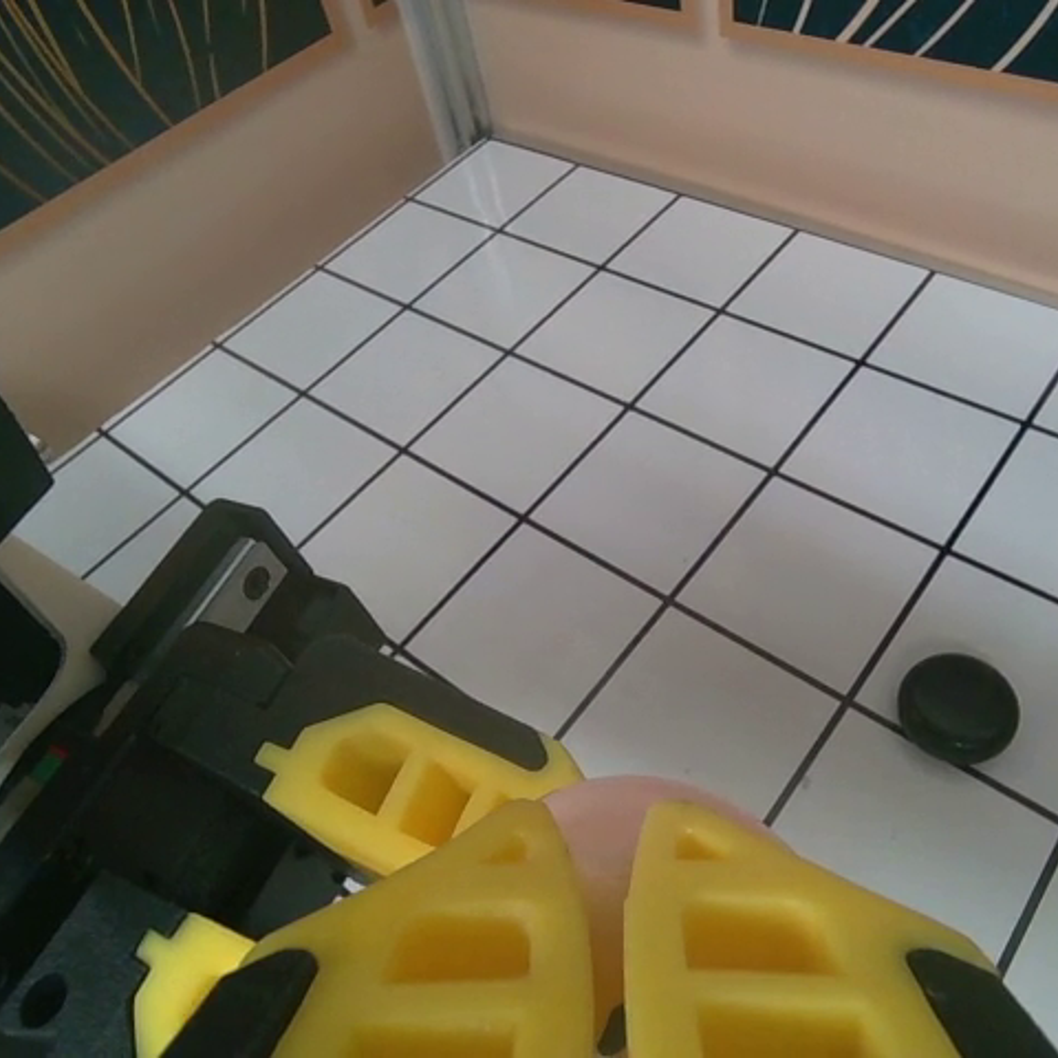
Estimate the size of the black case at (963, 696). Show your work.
True size: about 4.7 cm
Endpoints: (935, 754), (982, 659)
Size in pixels = sqrt((982 - 935)^2 + (754 - 659)^2) = 106 px
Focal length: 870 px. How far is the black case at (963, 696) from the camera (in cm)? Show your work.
Distance from the camera = focal length * true size / size in pixels = 870 * 4.7 / 106 = 38.6 cm
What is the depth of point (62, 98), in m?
0.55
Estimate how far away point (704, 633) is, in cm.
42.9
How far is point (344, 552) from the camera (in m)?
0.49
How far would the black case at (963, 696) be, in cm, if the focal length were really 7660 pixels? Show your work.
Distance from the camera = focal length * true size / size in pixels = 7660 * 4.7 / 106 = 339.6 cm
